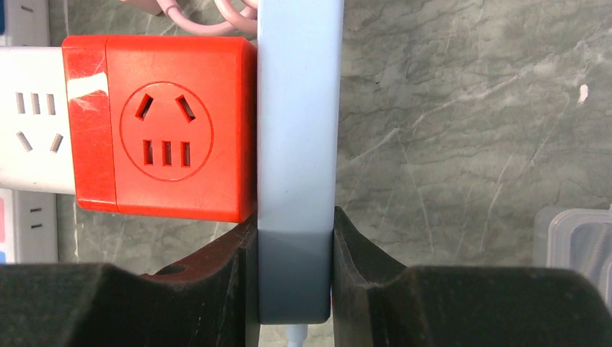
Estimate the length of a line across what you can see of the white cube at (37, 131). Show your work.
Real size: about 5.2 cm
Edge pixels: (37, 47), (37, 191)
Size in pixels = 191 - 47 = 144 px
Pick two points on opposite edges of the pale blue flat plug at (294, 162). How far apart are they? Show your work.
Real size: about 2.6 cm
Edge pixels: (258, 162), (335, 162)
Size in pixels = 335 - 258 = 77 px
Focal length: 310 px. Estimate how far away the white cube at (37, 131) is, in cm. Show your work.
Distance from the camera = focal length * real size / size in pixels = 310 * 5.2 / 144 = 11.2 cm
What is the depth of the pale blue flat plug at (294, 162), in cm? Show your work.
Distance from the camera = focal length * real size / size in pixels = 310 * 2.6 / 77 = 10.5 cm
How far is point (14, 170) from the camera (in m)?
0.12
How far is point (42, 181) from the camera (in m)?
0.12
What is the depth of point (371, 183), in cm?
17.6
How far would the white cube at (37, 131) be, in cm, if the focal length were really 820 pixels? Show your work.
Distance from the camera = focal length * real size / size in pixels = 820 * 5.2 / 144 = 29.6 cm
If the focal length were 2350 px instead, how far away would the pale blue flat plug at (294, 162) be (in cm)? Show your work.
Distance from the camera = focal length * real size / size in pixels = 2350 * 2.6 / 77 = 79.4 cm
